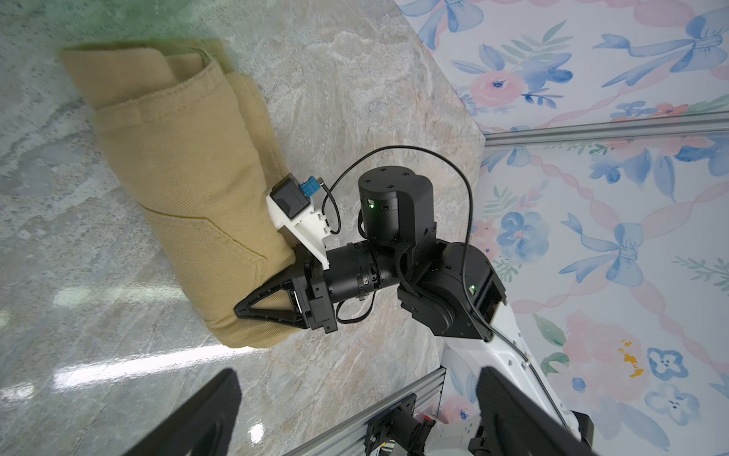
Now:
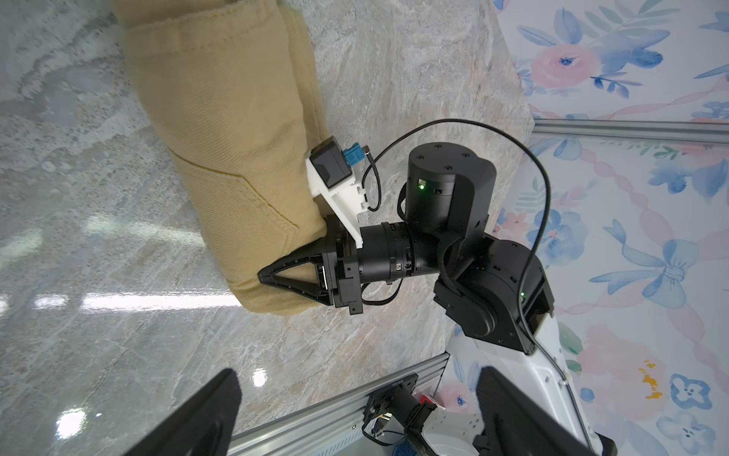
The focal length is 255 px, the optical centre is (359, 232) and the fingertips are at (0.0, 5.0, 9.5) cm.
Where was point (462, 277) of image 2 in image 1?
[421, 280]
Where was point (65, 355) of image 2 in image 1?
[41, 419]
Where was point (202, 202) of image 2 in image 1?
[172, 247]
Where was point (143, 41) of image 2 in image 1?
[109, 119]
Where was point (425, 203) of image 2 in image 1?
[378, 219]
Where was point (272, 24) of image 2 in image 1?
[220, 91]
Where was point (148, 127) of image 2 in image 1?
[119, 188]
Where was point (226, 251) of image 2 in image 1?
[200, 290]
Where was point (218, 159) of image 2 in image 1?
[182, 206]
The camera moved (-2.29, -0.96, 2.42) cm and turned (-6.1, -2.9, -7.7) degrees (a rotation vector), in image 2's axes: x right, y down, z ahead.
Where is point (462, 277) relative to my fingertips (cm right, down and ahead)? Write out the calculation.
Same point in image 1: (421, 280)
Lens distortion: small
Without the rotation = (421, 280) rotated by (6.1, 2.9, 7.7) degrees = (429, 262)
Parallax in x = 429 − 462 = -33 px
Pixels from centre = 429 − 359 = 70 px
Depth = (focal length × move right − pixels from centre × move ahead) / parallax = (255 × (-2.29) − 70 × 2.42) / (-33) = (-583.95 − 169.4) / (-33) = -753.35 / (-33) = 22.8 cm
Right of the camera ≈ 9.3 cm
Down from the camera ≈ 3.8 cm
Offset = (right, down, depth) − fingertips = (9.3, 3.8, 22.8) − (0.0, 5.0, 9.5) = (9.3, -1.2, 13.3) cm
Between the fingers? no
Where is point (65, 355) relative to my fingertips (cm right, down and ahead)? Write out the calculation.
Same point in image 1: (41, 419)
Lens distortion: small, but non-square pixels can throw off triangulation
Depth ≈ 20.1 cm
Right of the camera ≈ -23.2 cm
Down from the camera ≈ 9.1 cm
Offset = (right, down, depth) − fingertips = (-23.2, 9.1, 20.1) − (0.0, 5.0, 9.5) = (-23.2, 4.1, 10.6) cm
Between the fingers? no
